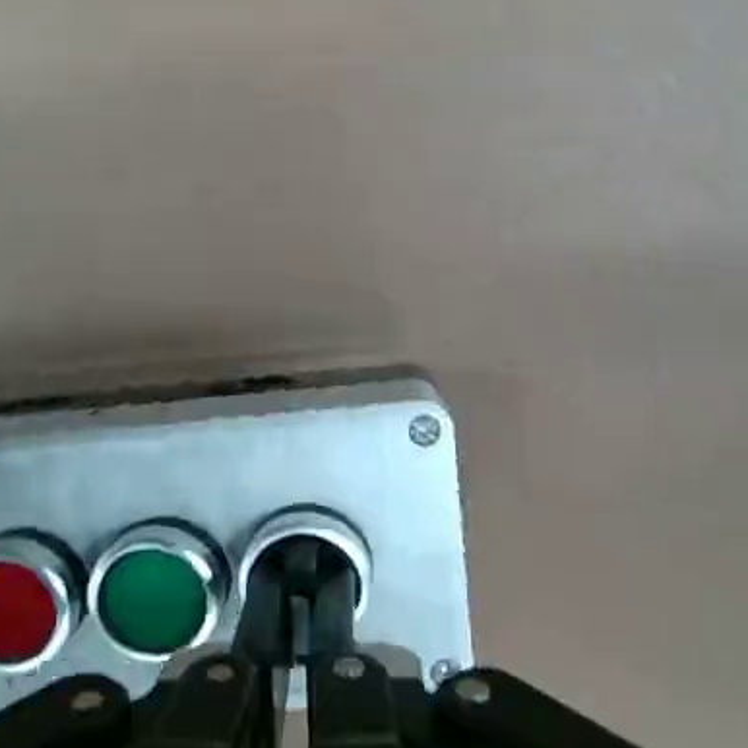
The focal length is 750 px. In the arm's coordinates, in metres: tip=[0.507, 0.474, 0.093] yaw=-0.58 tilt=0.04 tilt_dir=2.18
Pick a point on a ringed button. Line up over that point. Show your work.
Ringed button: pixel (351, 535)
Where the gripper would land: (333, 486)
Error right in the image ≈ 0.009 m
Error up in the image ≈ 0.012 m, ignoring height (the point only appears below the landing spot because of the viewpoint)
Image right, in the arm's axes = (cos(yaw), sin(yaw)) = (cos(-0.58), sin(-0.58)) = (0.836, -0.548)
Image up, in the arm's axes = (-sin(yaw), cos(yaw)) = (0.548, 0.836)
Move = error right × image right + error up × image up = 0.009 × (0.836, -0.548) + 0.012 × (0.548, 0.836) = (0.014, 0.005) m
New position = tip + move = (0.507, 0.474) + (0.014, 0.005) = (0.521, 0.479) m
Length of the move = √(0.014² + 0.005²) = 0.015 m
Lined up to begin with (within 0.02 m)? 0.015 < 0.02, so yes
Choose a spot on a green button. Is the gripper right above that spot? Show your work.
Green button: pixel (155, 599)
Where the gripper would land: (333, 486)
Error right in the image ≈ -0.033 m
Error up in the image ≈ -0.001 m
Image right, in the arm's axes = (cos(yaw), sin(yaw)) = (cos(-0.58), sin(-0.58)) = (0.836, -0.548)
Image up, in the arm's axes = (-sin(yaw), cos(yaw)) = (0.548, 0.836)
Move = error right × image right + error up × image up = -0.033 × (0.836, -0.548) + (-0.001) × (0.548, 0.836) = (-0.028, 0.017) m
New position = tip + move = (0.507, 0.474) + (-0.028, 0.017) = (0.479, 0.491) m
Length of the move = √((-0.028)² + 0.017²) = 0.033 m
Lined up (within 0.02 m)? 0.033 ≥ 0.02, so no
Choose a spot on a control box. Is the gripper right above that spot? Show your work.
Control box: pixel (194, 469)
Where the gripper would land: (333, 486)
Error right in the image ≈ -0.027 m
Error up in the image ≈ 0.024 m
Image right, in the arm's axes = (cos(yaw), sin(yaw)) = (cos(-0.58), sin(-0.58)) = (0.836, -0.548)
Image up, in the arm's axes = (-sin(yaw), cos(yaw)) = (0.548, 0.836)
Move = error right × image right + error up × image up = -0.027 × (0.836, -0.548) + 0.024 × (0.548, 0.836) = (-0.009, 0.035) m
New position = tip + move = (0.507, 0.474) + (-0.009, 0.035) = (0.498, 0.509) m
Length of the move = √((-0.009)² + 0.035²) = 0.036 m
Lined up (within 0.02 m)? 0.036 ≥ 0.02, so no
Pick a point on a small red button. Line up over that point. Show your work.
Small red button: pixel (14, 611)
Where the gripper would land: (333, 486)
Error right in the image ≈ -0.064 m
Error up in the image ≈ -0.005 m
Image right, in the arm's axes = (cos(yaw), sin(yaw)) = (cos(-0.58), sin(-0.58)) = (0.836, -0.548)
Image up, in the arm's axes = (-sin(yaw), cos(yaw)) = (0.548, 0.836)
Move = error right × image right + error up × image up = -0.064 × (0.836, -0.548) + (-0.005) × (0.548, 0.836) = (-0.056, 0.031) m
New position = tip + move = (0.507, 0.474) + (-0.056, 0.031) = (0.451, 0.505) m
Length of the move = √((-0.056)² + 0.031²) = 0.064 m
Lined up to begin with (within 0.02 m)? 0.064 ≥ 0.02, so no
